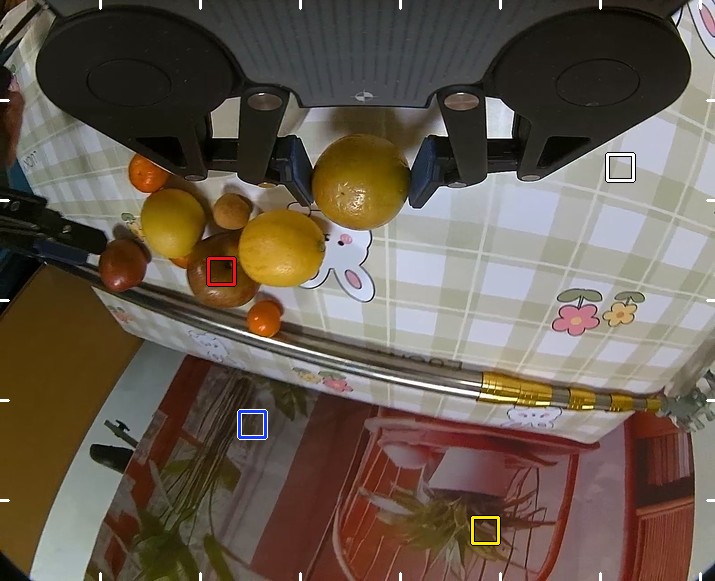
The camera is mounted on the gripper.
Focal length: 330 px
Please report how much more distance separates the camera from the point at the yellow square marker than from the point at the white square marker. Roughly 27.4 cm
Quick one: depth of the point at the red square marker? Roughly 24.0 cm
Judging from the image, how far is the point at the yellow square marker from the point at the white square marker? Roughly 55.8 cm
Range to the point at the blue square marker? Roughly 63.1 cm
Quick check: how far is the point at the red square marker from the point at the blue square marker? Roughly 51.5 cm
